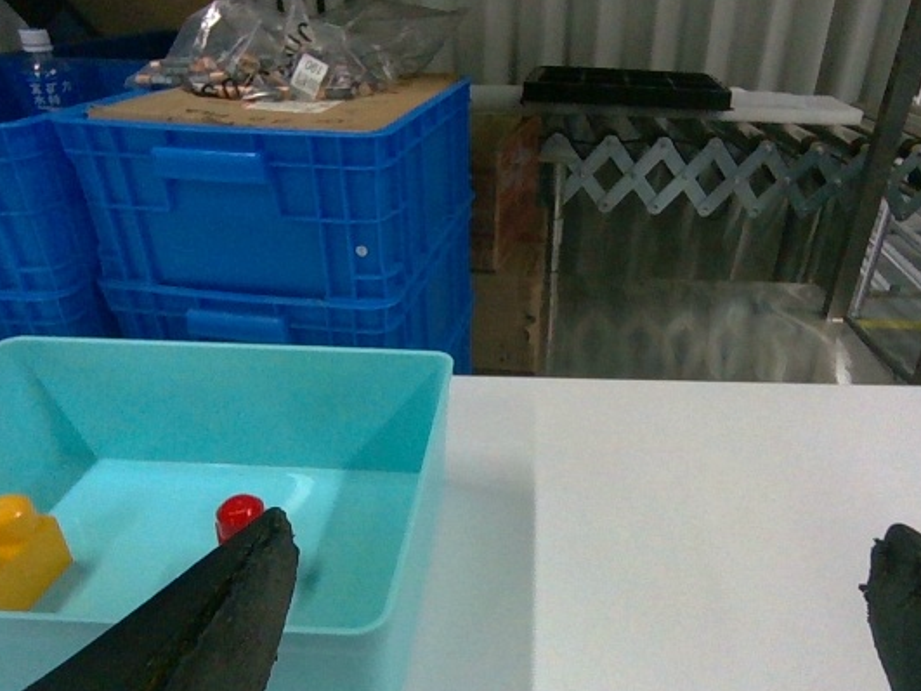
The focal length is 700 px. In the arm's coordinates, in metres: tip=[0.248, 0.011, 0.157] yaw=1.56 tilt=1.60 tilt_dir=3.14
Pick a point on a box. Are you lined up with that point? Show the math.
Box: at (363, 669)
Going straight down, the gripper lands: below the picture
Offset right in the picture ≈ -0.069 m
Offset up in the picture ≈ 0.120 m
Picture right, in the arm's axes = (cos(yaw), sin(yaw)) = (cos(1.56), sin(1.56)) = (0.011, 1.000)
Picture up, in the arm's axes = (-sin(yaw), cos(yaw)) = (-1.000, 0.011)
Move = offset right × picture right + offset up × picture up = -0.069 × (0.011, 1.000) + 0.120 × (-1.000, 0.011) = (-0.121, -0.068) m
New position = tip + move = (0.248, 0.011) + (-0.121, -0.068) = (0.127, -0.057) m
Length of the move = √((-0.121)² + (-0.068)²) = 0.139 m
Lined up (within 0.02 m)? 0.139 ≥ 0.02, so no
